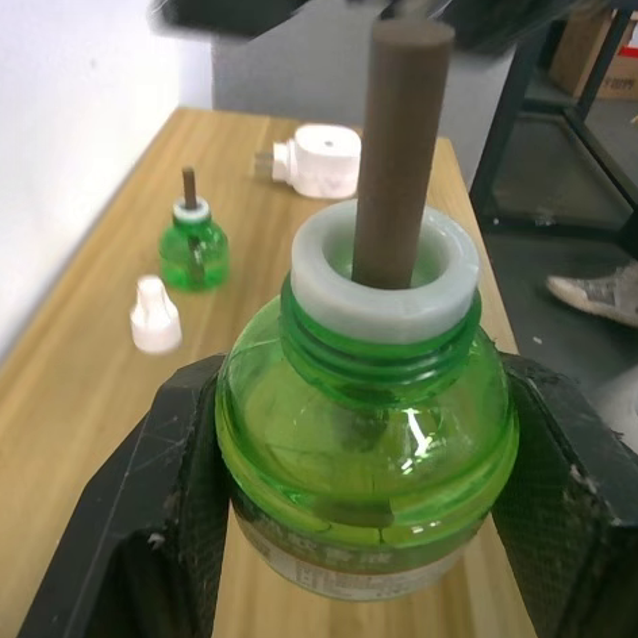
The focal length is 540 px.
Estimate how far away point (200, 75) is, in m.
0.628
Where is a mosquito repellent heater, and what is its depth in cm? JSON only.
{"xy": [315, 160], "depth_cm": 41.4}
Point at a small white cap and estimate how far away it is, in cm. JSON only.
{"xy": [156, 316], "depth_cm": 28.3}
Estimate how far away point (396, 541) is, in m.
0.065
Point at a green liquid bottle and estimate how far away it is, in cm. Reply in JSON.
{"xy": [365, 446], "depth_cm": 6.5}
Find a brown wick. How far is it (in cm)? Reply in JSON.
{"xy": [403, 134], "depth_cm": 5.5}
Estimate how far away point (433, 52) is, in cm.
5.1
